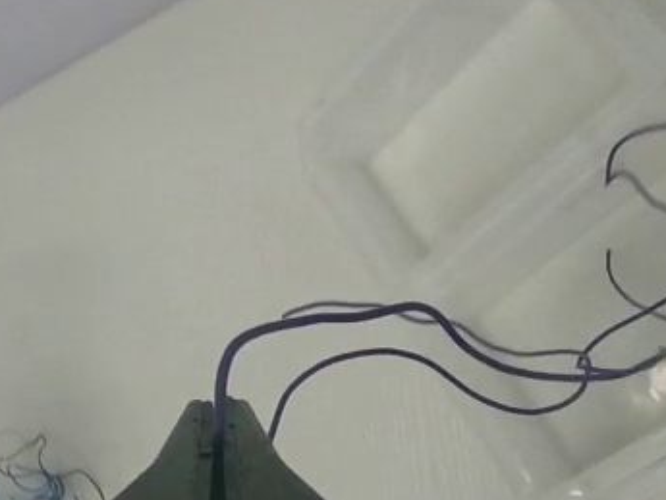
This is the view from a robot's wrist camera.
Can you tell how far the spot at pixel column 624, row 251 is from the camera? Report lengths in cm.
40.3
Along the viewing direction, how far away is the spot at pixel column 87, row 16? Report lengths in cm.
59.7
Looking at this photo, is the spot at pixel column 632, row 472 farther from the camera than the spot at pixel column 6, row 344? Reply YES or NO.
NO.
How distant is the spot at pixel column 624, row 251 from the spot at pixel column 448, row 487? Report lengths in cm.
16.7
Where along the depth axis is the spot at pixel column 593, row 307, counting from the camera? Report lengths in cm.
41.0
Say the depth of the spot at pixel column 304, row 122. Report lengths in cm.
43.4
